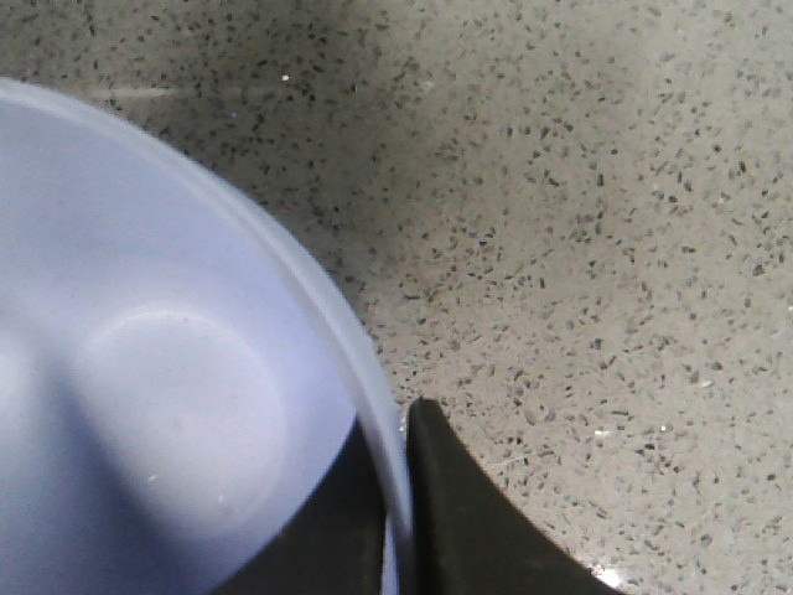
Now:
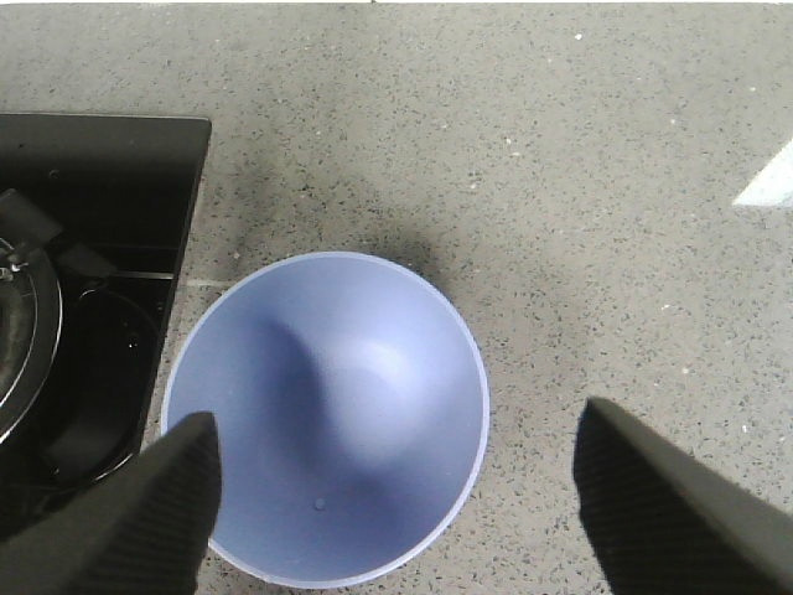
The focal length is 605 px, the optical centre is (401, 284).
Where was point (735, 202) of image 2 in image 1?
out of view
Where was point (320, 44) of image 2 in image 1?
out of view
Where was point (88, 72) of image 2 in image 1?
out of view
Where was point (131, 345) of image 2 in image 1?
out of view
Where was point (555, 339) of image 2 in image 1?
[592, 227]
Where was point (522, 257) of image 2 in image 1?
[524, 49]
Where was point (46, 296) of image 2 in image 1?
out of view
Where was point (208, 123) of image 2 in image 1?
out of view
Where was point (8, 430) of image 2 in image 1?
out of view
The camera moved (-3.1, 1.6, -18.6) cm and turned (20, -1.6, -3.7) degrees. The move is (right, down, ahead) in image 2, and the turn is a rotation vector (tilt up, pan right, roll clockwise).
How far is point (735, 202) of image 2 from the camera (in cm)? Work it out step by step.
Match in image 1: out of view, so can't triangulate
Estimated depth ≈ 37.4 cm
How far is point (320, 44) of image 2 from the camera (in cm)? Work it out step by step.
Match in image 1: out of view, so can't triangulate
Estimated depth ≈ 44.3 cm
